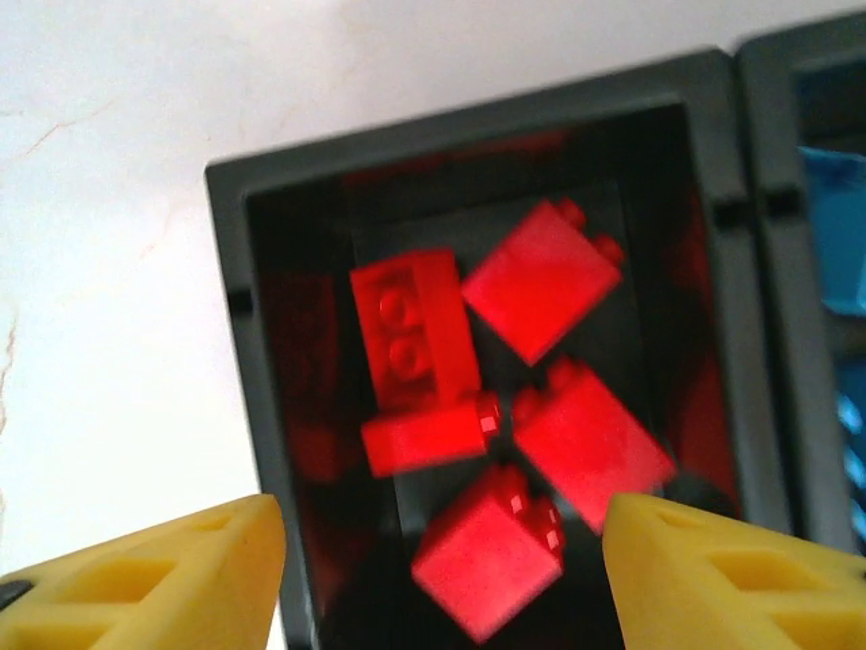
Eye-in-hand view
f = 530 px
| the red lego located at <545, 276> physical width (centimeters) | 3.8 |
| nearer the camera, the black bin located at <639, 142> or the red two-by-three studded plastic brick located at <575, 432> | black bin |
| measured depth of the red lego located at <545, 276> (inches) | 6.3 |
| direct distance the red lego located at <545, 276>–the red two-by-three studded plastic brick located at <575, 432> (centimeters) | 4.8 |
